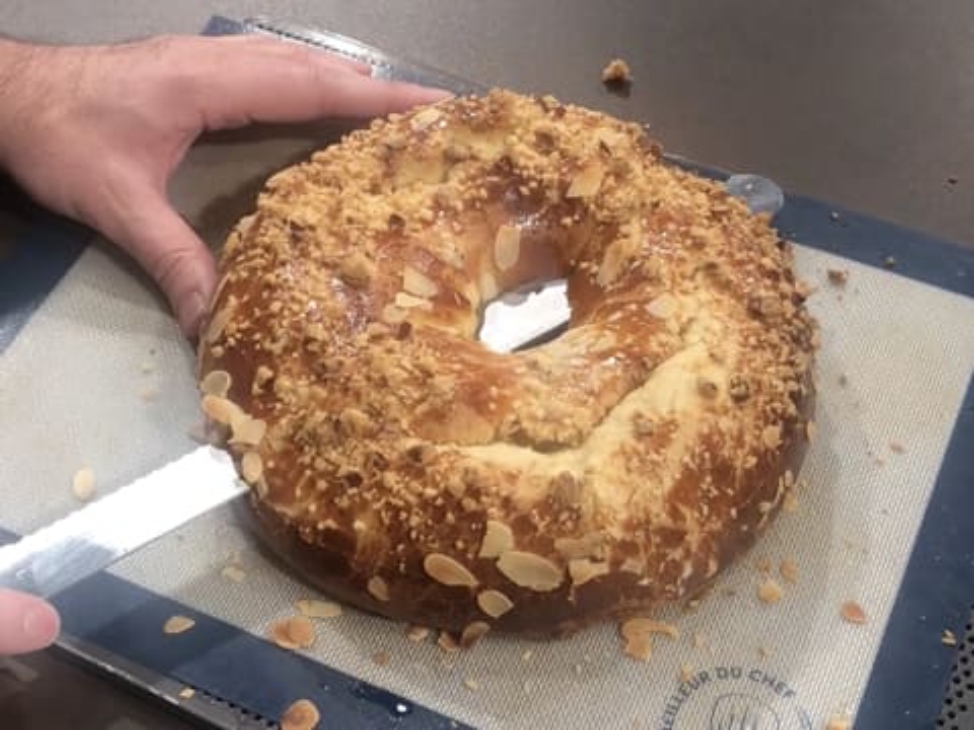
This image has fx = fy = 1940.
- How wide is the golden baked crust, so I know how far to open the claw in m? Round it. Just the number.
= 0.22
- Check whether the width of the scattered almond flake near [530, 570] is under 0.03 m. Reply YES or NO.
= YES
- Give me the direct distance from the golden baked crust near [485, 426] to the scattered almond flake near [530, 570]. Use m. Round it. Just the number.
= 0.05
